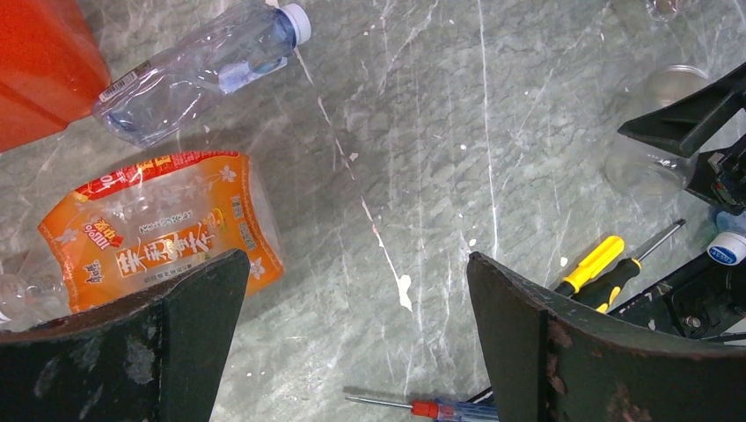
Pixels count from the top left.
- fingertip-to-bottle @ (239, 47) lateral offset (cm): left: 9.8
- fingers to the bottle @ (239, 47) forward along the approach axis (cm): 20.2
